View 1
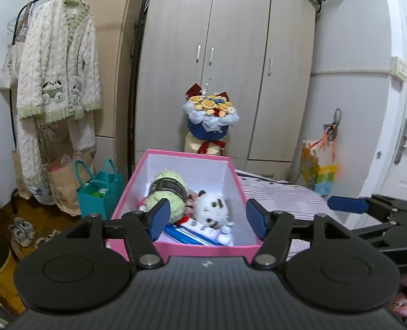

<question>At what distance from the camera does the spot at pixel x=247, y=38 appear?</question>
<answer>Roughly 36.9 in from the viewpoint.</answer>
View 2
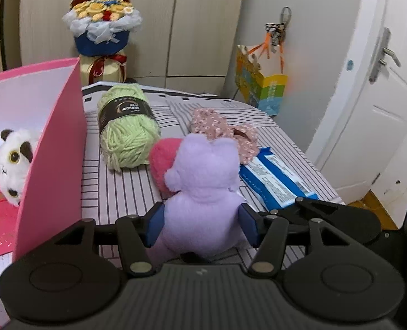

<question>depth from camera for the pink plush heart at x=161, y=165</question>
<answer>It's 7.6 in away.</answer>
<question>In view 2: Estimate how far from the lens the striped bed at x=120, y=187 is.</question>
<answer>Maybe 8.7 in.</answer>
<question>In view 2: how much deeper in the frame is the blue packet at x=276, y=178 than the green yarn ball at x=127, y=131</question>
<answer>by 1.8 in</answer>
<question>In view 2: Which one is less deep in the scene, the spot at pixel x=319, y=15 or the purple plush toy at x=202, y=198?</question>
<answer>The nearer one is the purple plush toy at x=202, y=198.</answer>
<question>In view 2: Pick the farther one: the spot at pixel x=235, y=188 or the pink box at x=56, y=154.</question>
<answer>The spot at pixel x=235, y=188 is the farther one.</answer>
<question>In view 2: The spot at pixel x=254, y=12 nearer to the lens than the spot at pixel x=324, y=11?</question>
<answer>no</answer>
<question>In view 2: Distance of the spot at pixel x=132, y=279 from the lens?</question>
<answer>The spot at pixel x=132, y=279 sits about 2.1 in away.</answer>
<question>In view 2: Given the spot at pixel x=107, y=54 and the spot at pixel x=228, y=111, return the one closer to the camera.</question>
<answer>That's the spot at pixel x=228, y=111.</answer>
